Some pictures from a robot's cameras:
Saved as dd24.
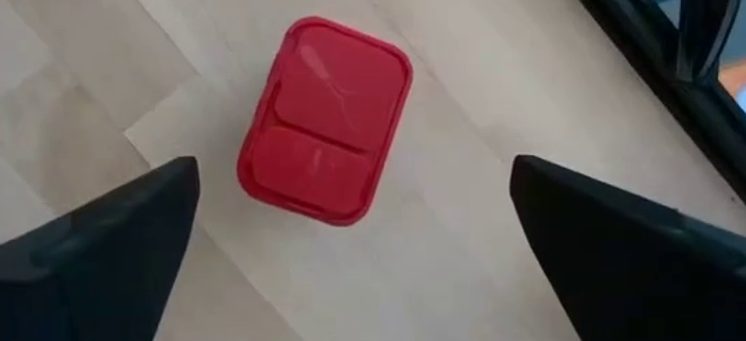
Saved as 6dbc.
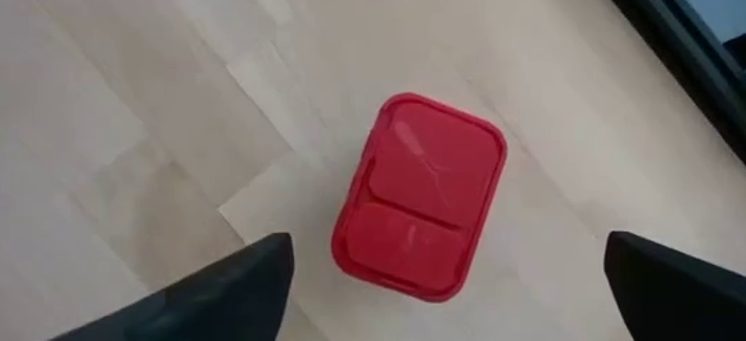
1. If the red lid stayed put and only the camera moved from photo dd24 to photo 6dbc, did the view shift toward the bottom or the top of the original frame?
the top
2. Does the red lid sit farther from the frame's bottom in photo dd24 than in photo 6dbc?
yes
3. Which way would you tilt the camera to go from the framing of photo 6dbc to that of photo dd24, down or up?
down
